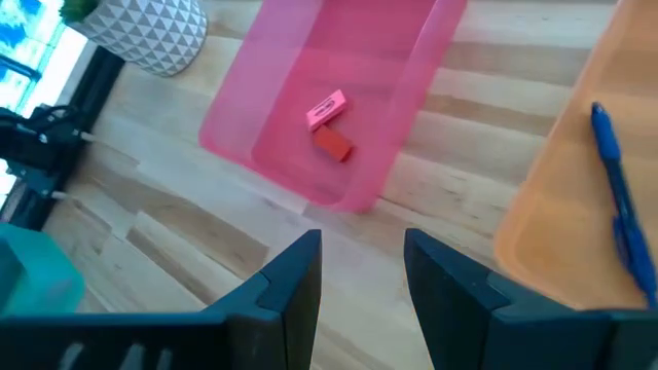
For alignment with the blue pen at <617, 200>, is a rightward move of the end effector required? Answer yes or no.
Yes
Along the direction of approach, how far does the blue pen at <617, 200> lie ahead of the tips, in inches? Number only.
4.4
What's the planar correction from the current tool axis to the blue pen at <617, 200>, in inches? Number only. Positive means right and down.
(7.1, 1.3)
